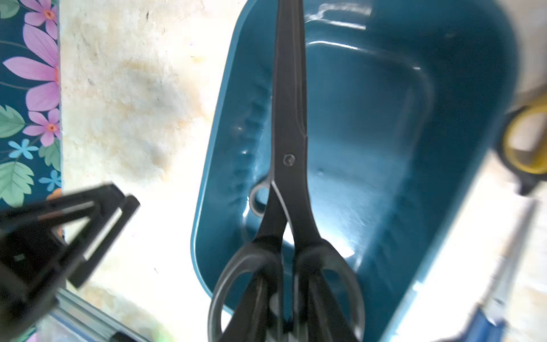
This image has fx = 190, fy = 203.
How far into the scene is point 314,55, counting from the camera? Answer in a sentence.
The range from the camera to point 314,55 is 175 mm.
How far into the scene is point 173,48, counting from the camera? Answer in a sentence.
The range from the camera to point 173,48 is 220 mm.
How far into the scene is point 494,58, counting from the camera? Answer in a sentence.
The range from the camera to point 494,58 is 102 mm.
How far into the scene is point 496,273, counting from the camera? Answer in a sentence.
The range from the camera to point 496,273 is 160 mm.
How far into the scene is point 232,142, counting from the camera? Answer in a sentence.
The range from the camera to point 232,142 is 164 mm.
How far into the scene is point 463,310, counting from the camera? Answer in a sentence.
The range from the camera to point 463,310 is 170 mm.
